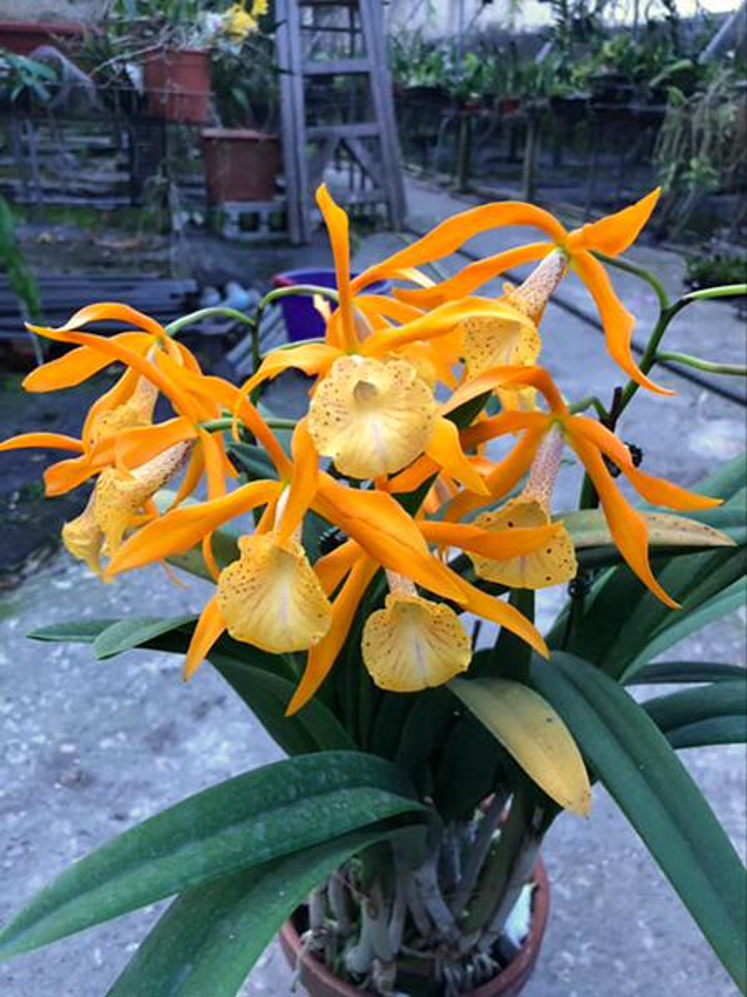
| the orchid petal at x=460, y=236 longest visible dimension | 63 mm |
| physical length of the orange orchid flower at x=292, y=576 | 131 mm |
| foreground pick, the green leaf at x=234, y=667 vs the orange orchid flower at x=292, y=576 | the orange orchid flower |
